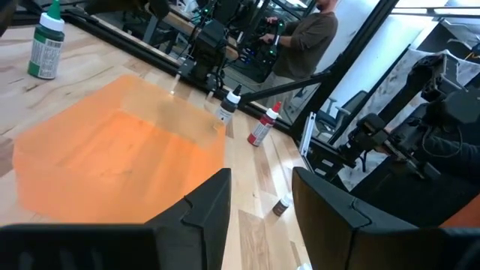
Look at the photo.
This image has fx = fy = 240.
please estimate depth for the green-tipped bottle
(in m) Answer: 0.365
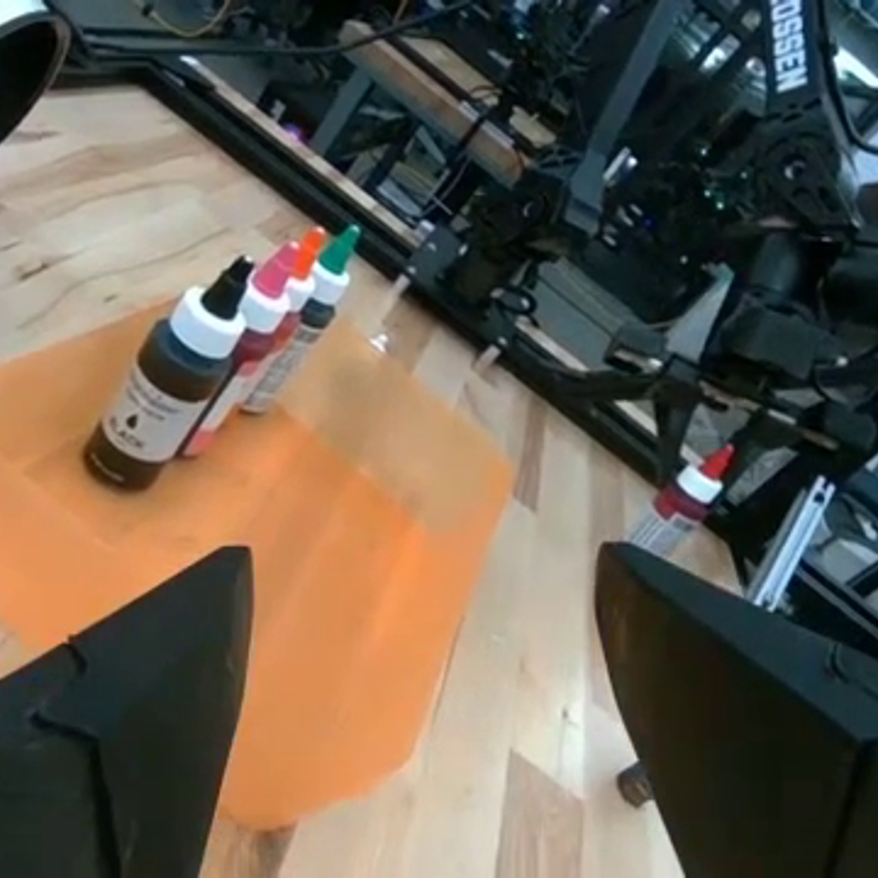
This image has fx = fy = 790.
please estimate depth for the dark food coloring bottle near [149, 418]
(in m) Answer: 0.336
